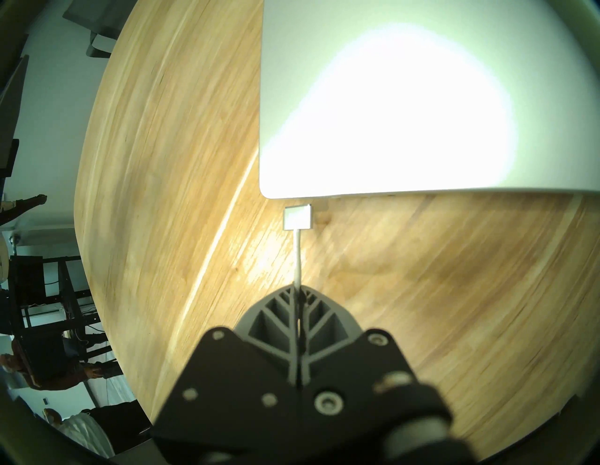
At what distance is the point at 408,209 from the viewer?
11.0 centimetres

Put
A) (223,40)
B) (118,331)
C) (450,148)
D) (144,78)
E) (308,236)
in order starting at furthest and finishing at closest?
(118,331) → (144,78) → (223,40) → (308,236) → (450,148)

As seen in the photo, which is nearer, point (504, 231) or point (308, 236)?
point (504, 231)

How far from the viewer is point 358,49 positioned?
102 millimetres

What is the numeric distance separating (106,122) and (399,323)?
496 mm

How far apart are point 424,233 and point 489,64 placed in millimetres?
80

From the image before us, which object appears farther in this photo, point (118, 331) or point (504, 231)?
point (118, 331)

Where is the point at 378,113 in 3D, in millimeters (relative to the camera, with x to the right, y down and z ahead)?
(37, -53, 100)

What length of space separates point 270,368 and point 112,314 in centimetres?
41.7

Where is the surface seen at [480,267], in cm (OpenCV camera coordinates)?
(8.4, 1.8, 9.4)

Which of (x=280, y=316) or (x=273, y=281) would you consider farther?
(x=273, y=281)

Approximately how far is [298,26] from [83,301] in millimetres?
2866

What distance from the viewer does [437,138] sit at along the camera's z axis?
0.09 meters

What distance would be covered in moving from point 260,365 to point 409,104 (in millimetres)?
115

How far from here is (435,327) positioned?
0.10 m

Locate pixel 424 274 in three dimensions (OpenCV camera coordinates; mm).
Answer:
(63, 23, 107)

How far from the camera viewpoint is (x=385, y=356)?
0.06 meters

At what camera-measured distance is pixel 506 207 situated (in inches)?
3.46

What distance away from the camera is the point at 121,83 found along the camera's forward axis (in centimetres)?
30.3

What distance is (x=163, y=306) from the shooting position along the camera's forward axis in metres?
0.23

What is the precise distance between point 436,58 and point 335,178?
0.07 metres

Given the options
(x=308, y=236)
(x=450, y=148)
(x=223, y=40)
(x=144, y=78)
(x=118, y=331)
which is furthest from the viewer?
(x=118, y=331)

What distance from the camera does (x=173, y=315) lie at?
0.732 feet
